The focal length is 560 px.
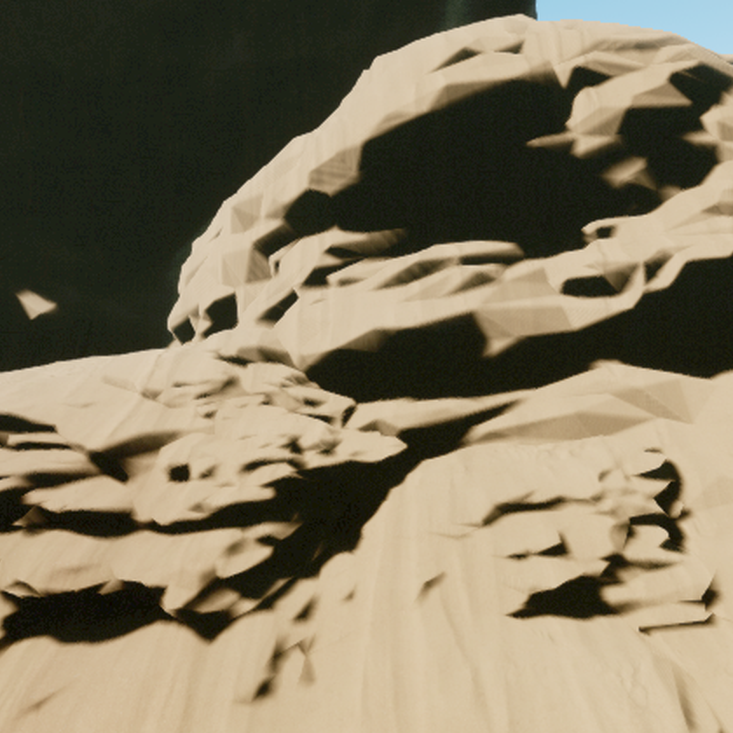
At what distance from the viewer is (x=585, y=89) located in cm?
1453

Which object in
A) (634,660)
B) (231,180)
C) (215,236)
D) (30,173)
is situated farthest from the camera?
(231,180)

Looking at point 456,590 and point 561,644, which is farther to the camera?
point 456,590

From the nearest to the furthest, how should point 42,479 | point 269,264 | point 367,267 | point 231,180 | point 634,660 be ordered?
point 634,660 → point 42,479 → point 367,267 → point 269,264 → point 231,180

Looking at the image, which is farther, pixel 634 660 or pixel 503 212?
pixel 503 212

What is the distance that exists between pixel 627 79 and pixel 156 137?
21.3m

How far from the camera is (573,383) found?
1265 centimetres

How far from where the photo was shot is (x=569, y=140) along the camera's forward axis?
14324 millimetres

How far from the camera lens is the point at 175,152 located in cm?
2790

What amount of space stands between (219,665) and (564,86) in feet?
51.3

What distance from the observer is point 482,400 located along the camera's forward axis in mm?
12665

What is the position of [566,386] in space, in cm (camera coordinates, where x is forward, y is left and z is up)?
(1266, -476, -48)

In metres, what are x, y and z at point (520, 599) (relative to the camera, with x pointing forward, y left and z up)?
(9.02, -2.61, -3.90)

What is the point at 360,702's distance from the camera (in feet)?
26.5

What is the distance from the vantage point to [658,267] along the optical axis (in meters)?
12.7

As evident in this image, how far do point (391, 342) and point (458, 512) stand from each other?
14.3 ft

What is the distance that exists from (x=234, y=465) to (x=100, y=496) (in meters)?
2.32

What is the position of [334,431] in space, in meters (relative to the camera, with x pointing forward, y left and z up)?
(12.57, 0.63, -1.46)

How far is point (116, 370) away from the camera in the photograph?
13.6 meters

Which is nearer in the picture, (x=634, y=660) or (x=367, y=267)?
(x=634, y=660)

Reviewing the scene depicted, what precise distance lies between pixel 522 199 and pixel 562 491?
323 inches

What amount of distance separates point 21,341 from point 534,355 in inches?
730

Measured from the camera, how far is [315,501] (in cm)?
1140
